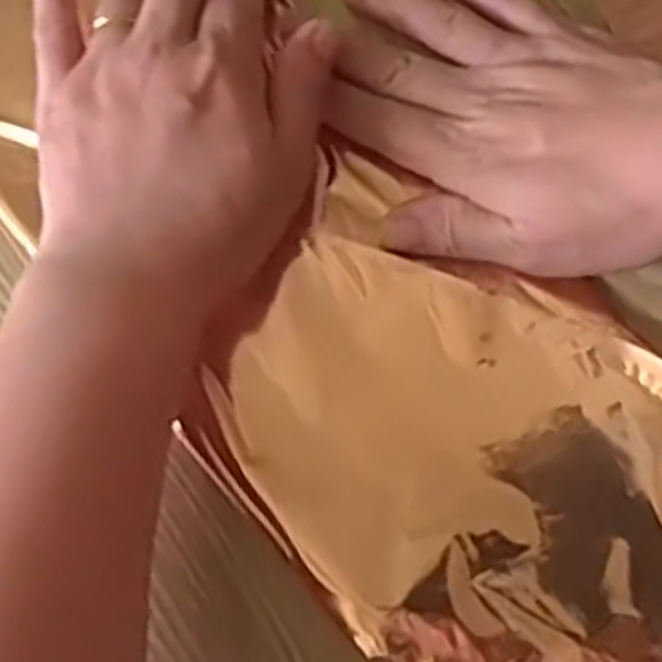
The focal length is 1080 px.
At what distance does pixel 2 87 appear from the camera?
404 millimetres

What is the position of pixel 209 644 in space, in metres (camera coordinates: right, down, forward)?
(-0.037, 0.097, 0.363)

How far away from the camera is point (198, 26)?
356 millimetres

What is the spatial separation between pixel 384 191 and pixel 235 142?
0.221 ft

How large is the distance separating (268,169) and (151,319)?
6.1cm

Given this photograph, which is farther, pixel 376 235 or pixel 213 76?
pixel 376 235

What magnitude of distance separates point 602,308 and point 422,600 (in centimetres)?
11.1

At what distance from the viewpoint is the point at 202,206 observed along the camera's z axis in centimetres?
33.3

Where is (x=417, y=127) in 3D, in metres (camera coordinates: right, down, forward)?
(0.029, -0.070, 0.365)

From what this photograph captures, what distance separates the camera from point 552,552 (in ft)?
1.17

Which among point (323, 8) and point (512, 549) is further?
point (323, 8)

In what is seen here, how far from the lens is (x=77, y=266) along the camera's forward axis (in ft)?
1.05

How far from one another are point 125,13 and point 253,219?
0.09 meters

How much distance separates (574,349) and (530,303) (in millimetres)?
21

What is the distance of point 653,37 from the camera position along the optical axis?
39.2 cm

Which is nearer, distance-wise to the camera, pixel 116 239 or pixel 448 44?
pixel 116 239

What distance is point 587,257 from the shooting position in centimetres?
34.3

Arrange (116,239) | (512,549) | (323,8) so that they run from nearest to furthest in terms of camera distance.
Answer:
(116,239)
(512,549)
(323,8)

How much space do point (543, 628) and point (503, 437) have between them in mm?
60

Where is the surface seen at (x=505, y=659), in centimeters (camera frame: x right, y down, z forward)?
(5.6, 10.2, 35.1)

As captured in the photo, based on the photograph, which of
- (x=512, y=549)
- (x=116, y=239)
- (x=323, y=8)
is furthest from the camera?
(x=323, y=8)

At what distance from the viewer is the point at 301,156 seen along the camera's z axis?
1.162ft

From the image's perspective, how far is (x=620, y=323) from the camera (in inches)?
14.12
